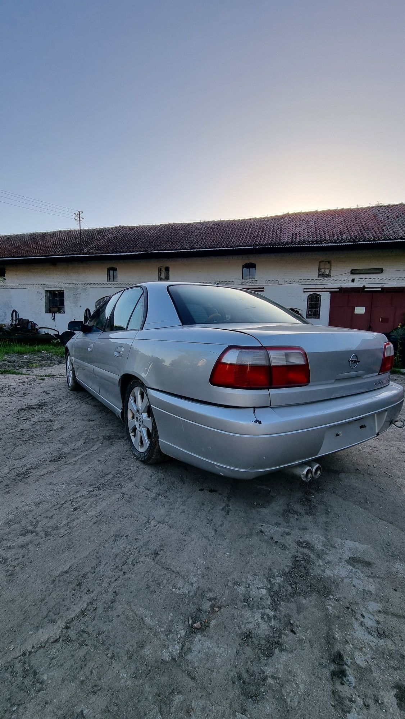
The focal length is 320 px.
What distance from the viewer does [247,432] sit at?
61.3 inches

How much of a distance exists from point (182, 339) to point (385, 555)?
1.59m

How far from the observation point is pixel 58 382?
5.76m

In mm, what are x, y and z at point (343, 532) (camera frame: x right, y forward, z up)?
(795, 1790, -975)

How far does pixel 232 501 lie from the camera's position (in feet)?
6.71

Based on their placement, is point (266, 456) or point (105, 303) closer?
point (266, 456)

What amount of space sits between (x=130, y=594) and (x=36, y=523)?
2.61 ft

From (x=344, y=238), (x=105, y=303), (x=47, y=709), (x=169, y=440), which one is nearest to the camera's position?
(x=47, y=709)

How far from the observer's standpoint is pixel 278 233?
15.2 meters

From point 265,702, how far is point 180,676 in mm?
280

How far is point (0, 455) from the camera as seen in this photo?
2727 millimetres

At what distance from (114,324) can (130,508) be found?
6.22 ft

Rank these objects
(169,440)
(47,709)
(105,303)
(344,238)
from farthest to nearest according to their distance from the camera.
(344,238) → (105,303) → (169,440) → (47,709)

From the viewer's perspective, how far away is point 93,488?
2.21 m

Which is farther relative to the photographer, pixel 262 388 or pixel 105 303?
pixel 105 303

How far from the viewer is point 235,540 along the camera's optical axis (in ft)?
5.57

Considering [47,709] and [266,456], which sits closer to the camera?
[47,709]

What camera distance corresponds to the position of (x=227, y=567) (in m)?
1.52

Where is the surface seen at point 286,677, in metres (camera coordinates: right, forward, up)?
(0.28, 1.06, -1.07)

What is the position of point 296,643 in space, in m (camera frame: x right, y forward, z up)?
(0.35, 1.18, -1.05)

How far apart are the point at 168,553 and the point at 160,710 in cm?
65

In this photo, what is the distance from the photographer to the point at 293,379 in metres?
1.69

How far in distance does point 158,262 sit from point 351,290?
30.6 feet
